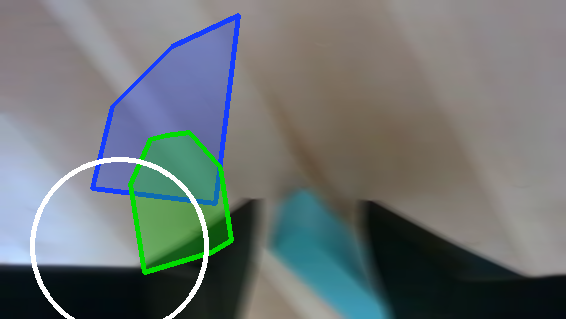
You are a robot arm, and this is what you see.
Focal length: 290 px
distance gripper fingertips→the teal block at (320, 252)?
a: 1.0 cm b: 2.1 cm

b

